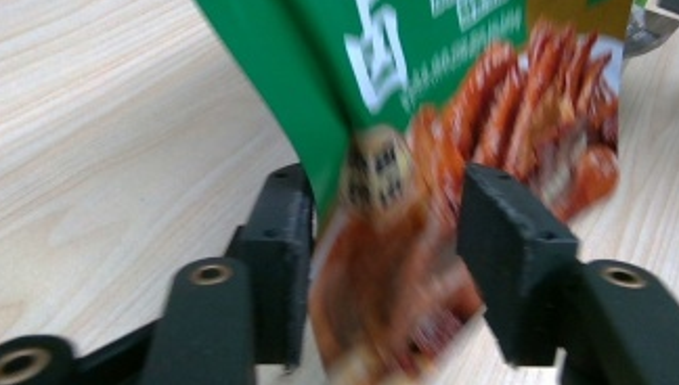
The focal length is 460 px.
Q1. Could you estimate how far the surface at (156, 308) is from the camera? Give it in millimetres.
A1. 164

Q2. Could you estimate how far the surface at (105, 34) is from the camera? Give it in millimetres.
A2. 243

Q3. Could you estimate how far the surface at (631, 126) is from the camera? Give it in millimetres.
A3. 250

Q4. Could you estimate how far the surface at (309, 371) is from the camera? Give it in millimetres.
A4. 158

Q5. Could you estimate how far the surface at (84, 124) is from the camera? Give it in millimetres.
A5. 207

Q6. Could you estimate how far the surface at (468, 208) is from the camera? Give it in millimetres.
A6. 96

